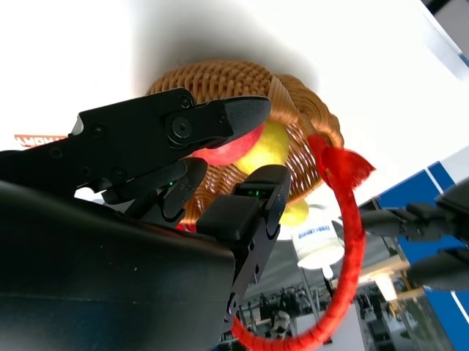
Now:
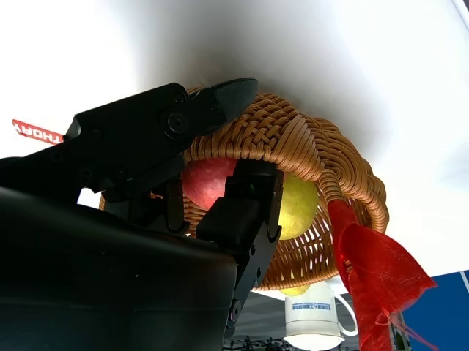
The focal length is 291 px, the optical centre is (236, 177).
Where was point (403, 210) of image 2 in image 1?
[368, 128]
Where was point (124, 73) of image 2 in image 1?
[112, 65]
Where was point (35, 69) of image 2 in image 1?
[31, 81]
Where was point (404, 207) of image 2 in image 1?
[368, 125]
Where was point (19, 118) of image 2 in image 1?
[21, 133]
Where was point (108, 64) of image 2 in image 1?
[97, 60]
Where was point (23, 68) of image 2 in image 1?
[19, 82]
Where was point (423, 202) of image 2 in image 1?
[383, 116]
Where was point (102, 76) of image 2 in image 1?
[93, 72]
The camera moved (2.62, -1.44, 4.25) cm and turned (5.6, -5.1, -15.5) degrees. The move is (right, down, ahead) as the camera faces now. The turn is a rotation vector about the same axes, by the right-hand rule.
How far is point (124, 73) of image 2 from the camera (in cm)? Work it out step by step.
Same point in image 1: (112, 65)
Lens distortion: small
Corrected for the turn = (112, 65) rotated by (-5.6, 5.1, 15.5) degrees = (173, 75)
Parallax in x = 173 - 124 = 49 px
Pixels from centre = 173 - 236 = -63 px
Depth = (focal length · move right - pixels from centre · move ahead) / parallax = (291 · 2.62 - (-63) · 4.25) / 49 = (762.42 - (-267.75)) / 49 = 1030.17 / 49 = 21.0 cm
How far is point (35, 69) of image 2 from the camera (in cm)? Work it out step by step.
Same point in image 1: (31, 81)
Lens distortion: small
Corrected for the turn = (31, 81) rotated by (-5.6, 5.1, 15.5) degrees = (99, 72)
Parallax in x = 99 - 35 = 64 px
Pixels from centre = 99 - 236 = -137 px
Depth = (focal length · move right - pixels from centre · move ahead) / parallax = (291 · 2.62 - (-137) · 4.25) / 64 = (762.42 - (-582.25)) / 64 = 1344.67 / 64 = 21.0 cm
